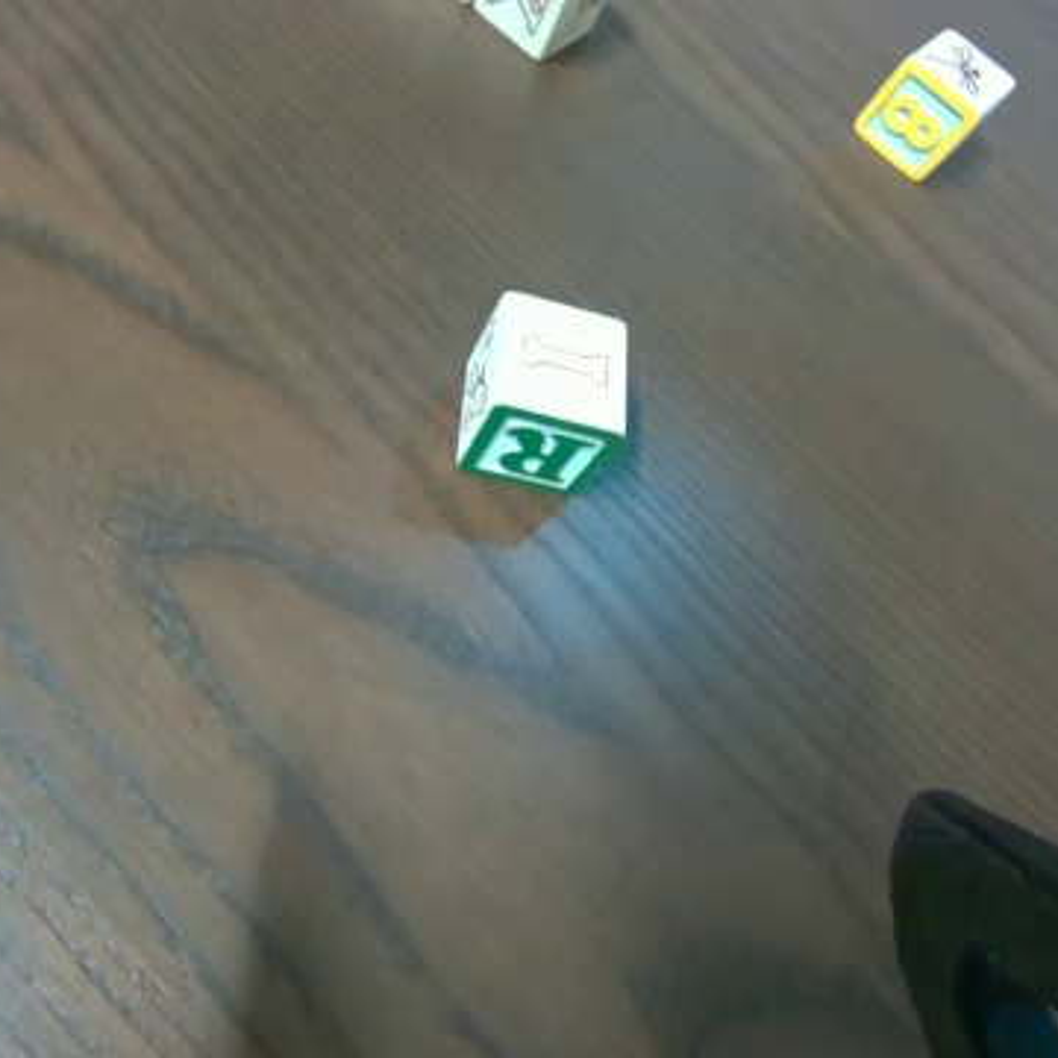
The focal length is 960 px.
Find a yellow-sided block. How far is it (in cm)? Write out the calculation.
Pixel: (915, 121)
Edges: (881, 85), (948, 151)
Span in pixels = √((948 − 881)² + (151 − 85)²) = 94 px
Physical span ≈ 3.0 cm
Depth = focal length × physical span ÷ span in pixels = 960 × 3.0 ÷ 94 = 30.6 cm
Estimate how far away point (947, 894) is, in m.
0.084
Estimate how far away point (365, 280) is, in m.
0.240
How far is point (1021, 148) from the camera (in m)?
0.345
